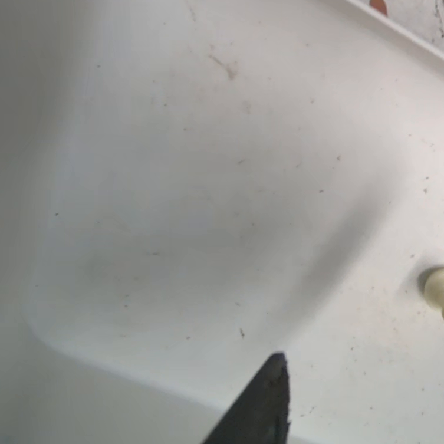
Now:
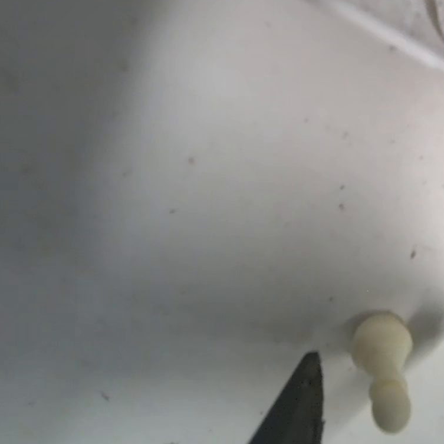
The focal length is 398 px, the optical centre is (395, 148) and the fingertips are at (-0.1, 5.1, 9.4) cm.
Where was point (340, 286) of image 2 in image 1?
[419, 246]
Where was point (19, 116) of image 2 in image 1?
[246, 128]
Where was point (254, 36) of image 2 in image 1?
[389, 83]
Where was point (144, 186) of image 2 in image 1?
[307, 174]
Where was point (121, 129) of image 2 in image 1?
[301, 138]
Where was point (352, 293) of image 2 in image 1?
[426, 252]
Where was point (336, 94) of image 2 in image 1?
[430, 119]
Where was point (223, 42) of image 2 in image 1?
[371, 86]
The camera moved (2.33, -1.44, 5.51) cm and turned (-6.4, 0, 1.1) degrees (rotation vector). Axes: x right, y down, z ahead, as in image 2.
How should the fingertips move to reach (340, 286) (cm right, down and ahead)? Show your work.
In image 1: (419, 246)
Lens distortion: small
With the camera's turn undone = (419, 246) rotated by (6.4, 0, -1.1) degrees = (420, 199)
Shift in y = 199 − 286 = -87 px
Pixels from centre = 199 − 148 = 51 px
Depth = (focal length × move down − pixels from centre × move ahead) / shift = (398 × (-1.44) − 51 × 5.51) / (-87) = (-573.12 − 281.01) / (-87) = -854.13 / (-87) = 9.8 cm
Right of the camera ≈ -1.4 cm
Down from the camera ≈ 3.2 cm
From the fingertips = (right, down, depth) − fingertips = (-1.4, 3.2, 9.8) − (-0.1, 5.1, 9.4) = (-1.3, -1.9, 0.4) cm
If I closed now, would that point be between the fingertips? maybe
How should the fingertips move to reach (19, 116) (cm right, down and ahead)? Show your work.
In image 1: (246, 128)
Lens distortion: small
With the camera's turn undone = (246, 128) rotated by (6.4, 0, -1.1) degrees = (243, 86)
Shift in x = 243 − 19 = 224 px
Pixels from centre = 243 − 395 = -152 px
Depth = (focal length × move right − pixels from centre × move ahead) / shift = (398 × 2.33 − (-152) × 5.51) / 224 = (927.34 − (-837.52)) / 224 = 1764.86 / 224 = 7.9 cm
Right of the camera = (x − centre x) × depth / focal length = (19 − 395) × 7.9 / 398 = -7.5 cm
Down from the camera = (y − centre y) × depth / focal length = (116 − 148) × 7.9 / 398 = -0.6 cm
From the fingertips = (right, down, depth) − fingertips = (-7.5, -0.6, 7.9) − (-0.1, 5.1, 9.4) = (-7.4, -5.7, -1.5) cm
If I closed now, would that point be between the fingertips? no
